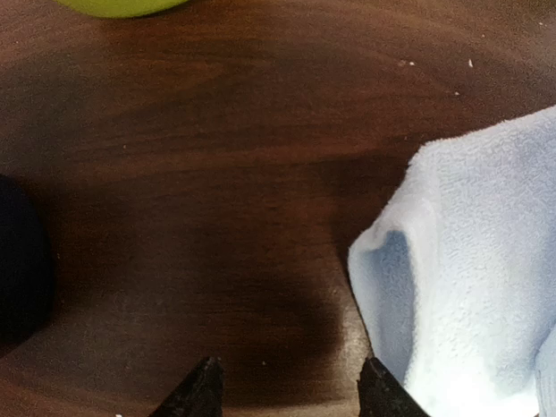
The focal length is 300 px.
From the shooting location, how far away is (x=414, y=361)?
0.275 feet

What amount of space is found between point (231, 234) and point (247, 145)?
0.108 feet

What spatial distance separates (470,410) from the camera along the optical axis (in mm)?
104

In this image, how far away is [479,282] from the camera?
4.16 inches

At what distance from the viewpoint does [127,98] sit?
0.108 metres

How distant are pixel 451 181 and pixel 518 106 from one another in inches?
2.63

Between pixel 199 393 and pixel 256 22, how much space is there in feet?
0.443

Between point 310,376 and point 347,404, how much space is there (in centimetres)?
2.4

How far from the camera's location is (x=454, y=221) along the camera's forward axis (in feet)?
0.347

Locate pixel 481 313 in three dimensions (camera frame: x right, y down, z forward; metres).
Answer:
(0.089, 0.045, 0.105)

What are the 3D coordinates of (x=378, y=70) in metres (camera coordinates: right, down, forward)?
(0.041, -0.057, 0.111)

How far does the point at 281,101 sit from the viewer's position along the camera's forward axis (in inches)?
4.31

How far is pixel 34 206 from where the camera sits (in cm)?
10.5

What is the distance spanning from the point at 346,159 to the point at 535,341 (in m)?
0.140

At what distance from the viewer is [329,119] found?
110 millimetres

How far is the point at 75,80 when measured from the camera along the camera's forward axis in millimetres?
107

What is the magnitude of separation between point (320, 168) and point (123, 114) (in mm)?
82

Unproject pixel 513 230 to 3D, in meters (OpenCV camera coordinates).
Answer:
(0.106, 0.009, 0.107)
